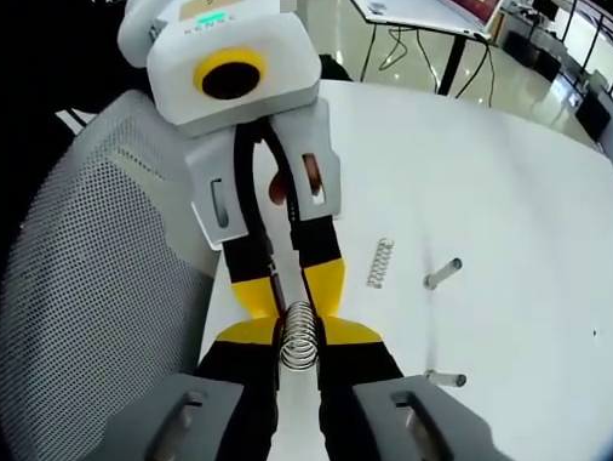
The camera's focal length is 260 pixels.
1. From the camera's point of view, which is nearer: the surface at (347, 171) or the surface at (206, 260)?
The surface at (206, 260).
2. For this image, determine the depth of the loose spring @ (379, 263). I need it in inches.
Around 10.1 inches.
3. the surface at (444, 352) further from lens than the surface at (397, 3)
No.
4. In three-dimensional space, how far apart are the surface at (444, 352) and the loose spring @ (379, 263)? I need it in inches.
Around 4.7 inches.
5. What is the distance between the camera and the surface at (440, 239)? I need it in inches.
Around 10.6 inches.
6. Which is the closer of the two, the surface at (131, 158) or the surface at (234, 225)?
The surface at (234, 225).
